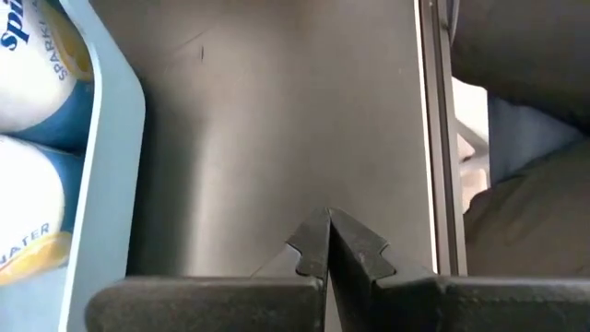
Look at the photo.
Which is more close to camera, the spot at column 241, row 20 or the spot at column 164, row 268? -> the spot at column 164, row 268
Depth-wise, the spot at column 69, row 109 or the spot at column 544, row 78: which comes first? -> the spot at column 69, row 109
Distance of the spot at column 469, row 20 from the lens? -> about 0.470 m
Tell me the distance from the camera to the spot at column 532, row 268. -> about 0.386 m
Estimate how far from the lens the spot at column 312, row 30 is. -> about 0.209 m
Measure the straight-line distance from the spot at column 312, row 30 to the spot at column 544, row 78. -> about 0.457 m
